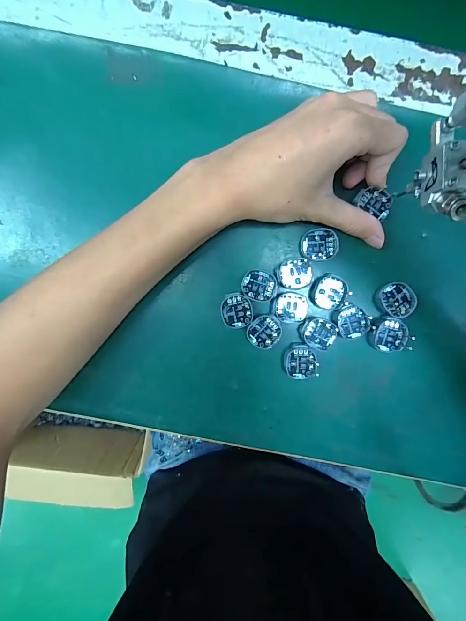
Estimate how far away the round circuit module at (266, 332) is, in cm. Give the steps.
Endpoints: (246, 332), (282, 332)
Real size ≈ 2.9 cm
Apparent size = 282 - 246 = 36 px
Focal length ≈ 320 px
Distance from the camera = focal length · real size / apparent size = 320 · 2.9 / 36 = 25.8 cm
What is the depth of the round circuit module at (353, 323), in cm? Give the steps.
Endpoints: (336, 321), (370, 321)
Real size ≈ 2.8 cm
Apparent size = 370 - 336 = 34 px
Distance from the camera = focal length · real size / apparent size = 320 · 2.8 / 34 = 26.4 cm
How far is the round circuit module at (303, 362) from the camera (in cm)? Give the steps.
Endpoints: (283, 363), (318, 363)
Real size ≈ 2.9 cm
Apparent size = 318 - 283 = 35 px
Distance from the camera = focal length · real size / apparent size = 320 · 2.9 / 35 = 26.5 cm
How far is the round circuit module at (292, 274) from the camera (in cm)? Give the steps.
Endpoints: (276, 274), (312, 274)
Real size ≈ 2.8 cm
Apparent size = 312 - 276 = 36 px
Distance from the camera = focal length · real size / apparent size = 320 · 2.8 / 36 = 24.9 cm
